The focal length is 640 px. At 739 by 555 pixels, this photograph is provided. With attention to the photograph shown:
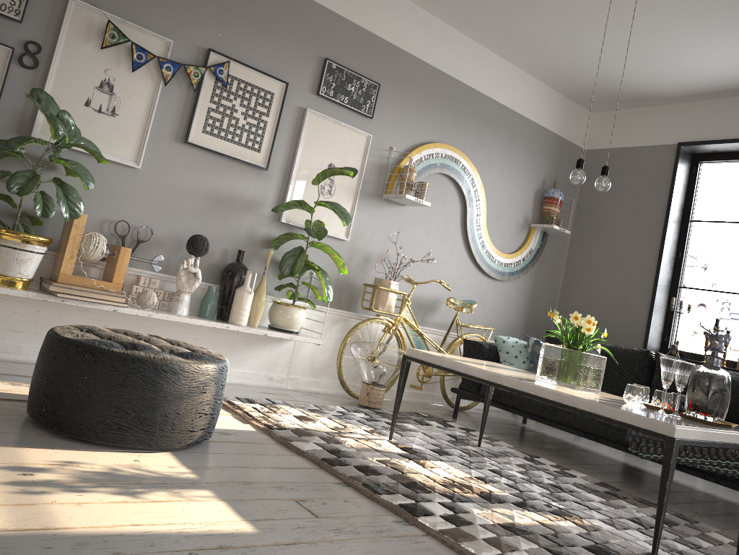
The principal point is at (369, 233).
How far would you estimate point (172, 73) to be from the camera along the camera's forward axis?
3.77 m

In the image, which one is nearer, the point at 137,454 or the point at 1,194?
the point at 137,454

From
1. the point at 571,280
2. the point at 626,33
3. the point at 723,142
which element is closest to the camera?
the point at 626,33

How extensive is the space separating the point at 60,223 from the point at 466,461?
2.50 m

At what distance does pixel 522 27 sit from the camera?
4.92 m

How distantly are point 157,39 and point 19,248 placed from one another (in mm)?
1444

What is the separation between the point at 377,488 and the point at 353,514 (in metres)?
0.30

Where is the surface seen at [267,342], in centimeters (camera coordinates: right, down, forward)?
(-69, 73, 429)

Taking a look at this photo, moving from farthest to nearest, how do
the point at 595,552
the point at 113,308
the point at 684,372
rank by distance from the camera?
1. the point at 113,308
2. the point at 684,372
3. the point at 595,552

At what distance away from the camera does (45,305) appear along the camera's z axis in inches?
136

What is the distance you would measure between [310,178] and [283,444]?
207 centimetres

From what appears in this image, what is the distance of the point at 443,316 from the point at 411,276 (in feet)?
1.63

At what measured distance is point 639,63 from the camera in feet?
16.7

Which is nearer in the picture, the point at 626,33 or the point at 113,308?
the point at 113,308

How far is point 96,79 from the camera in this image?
11.6 ft

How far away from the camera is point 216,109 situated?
397 centimetres

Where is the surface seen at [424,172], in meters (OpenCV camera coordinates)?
(0.43, -0.48, 5.02)

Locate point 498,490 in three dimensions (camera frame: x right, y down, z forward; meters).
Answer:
(0.56, 1.12, 2.79)

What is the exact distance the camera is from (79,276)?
11.0 feet

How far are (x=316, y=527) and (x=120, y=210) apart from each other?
93.8 inches

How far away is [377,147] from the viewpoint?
4.78 metres

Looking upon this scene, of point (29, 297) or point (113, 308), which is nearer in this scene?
point (29, 297)

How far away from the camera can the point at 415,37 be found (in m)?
4.95
